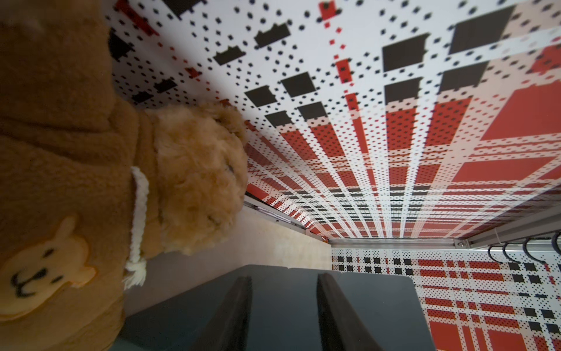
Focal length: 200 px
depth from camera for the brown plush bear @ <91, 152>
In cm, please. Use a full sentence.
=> The distance between the lens and the brown plush bear @ <91, 152> is 8.6 cm.
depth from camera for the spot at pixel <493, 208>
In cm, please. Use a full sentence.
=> The distance between the lens and the spot at pixel <493, 208> is 35.8 cm.
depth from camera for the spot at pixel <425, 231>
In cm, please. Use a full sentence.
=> The distance between the lens and the spot at pixel <425, 231> is 58.3 cm.
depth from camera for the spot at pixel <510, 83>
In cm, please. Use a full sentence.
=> The distance between the lens and the spot at pixel <510, 83> is 13.2 cm.
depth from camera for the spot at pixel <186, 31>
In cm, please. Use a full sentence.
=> The distance between the lens and the spot at pixel <186, 31> is 12.0 cm.
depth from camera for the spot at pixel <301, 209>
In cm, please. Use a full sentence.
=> The distance between the lens and the spot at pixel <301, 209> is 51.4 cm.
